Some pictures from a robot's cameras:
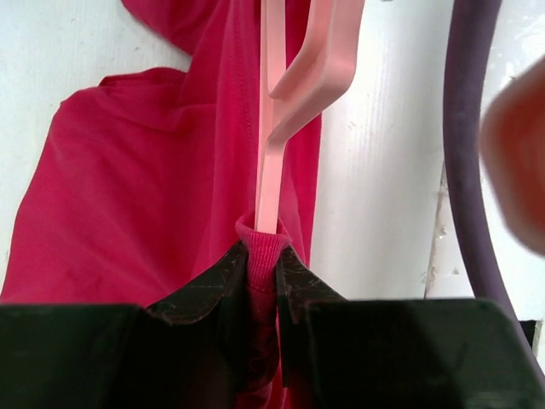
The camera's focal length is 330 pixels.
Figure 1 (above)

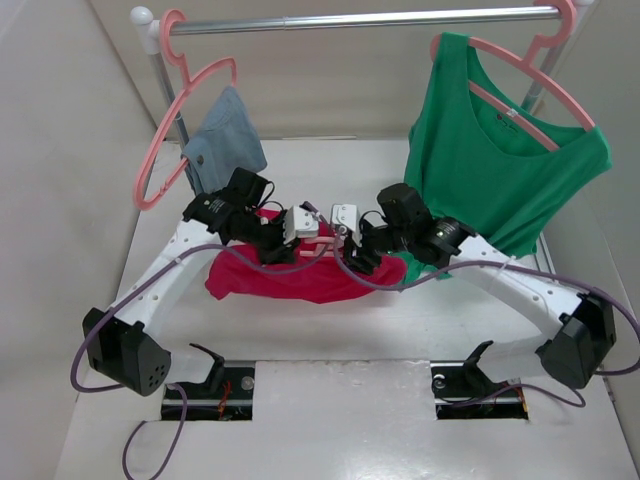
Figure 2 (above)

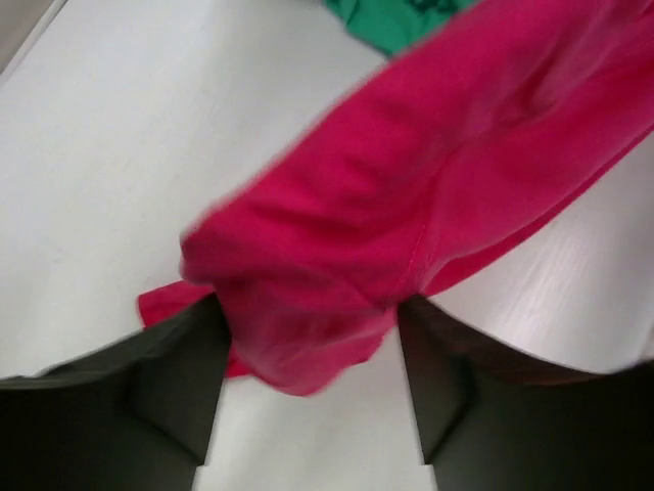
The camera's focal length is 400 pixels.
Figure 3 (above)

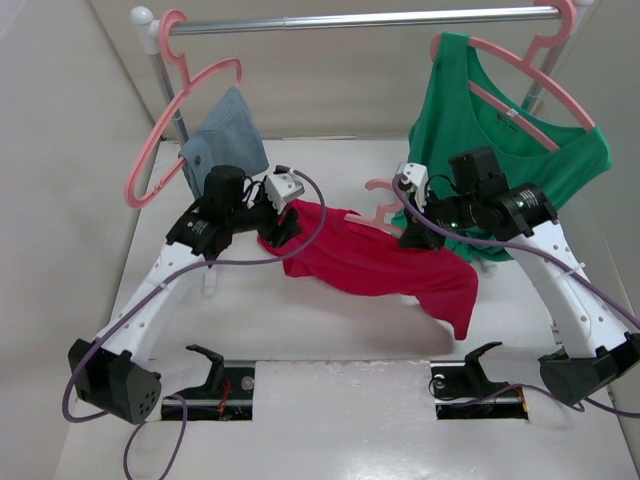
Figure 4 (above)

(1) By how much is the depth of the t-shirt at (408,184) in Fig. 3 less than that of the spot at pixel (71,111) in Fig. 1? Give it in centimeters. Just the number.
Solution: 16.2
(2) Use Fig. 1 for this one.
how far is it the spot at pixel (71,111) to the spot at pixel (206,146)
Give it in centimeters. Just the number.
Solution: 12.0
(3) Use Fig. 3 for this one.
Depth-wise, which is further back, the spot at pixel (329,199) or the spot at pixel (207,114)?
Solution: spot at pixel (207,114)
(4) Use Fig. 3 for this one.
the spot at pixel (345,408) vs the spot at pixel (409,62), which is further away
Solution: spot at pixel (345,408)
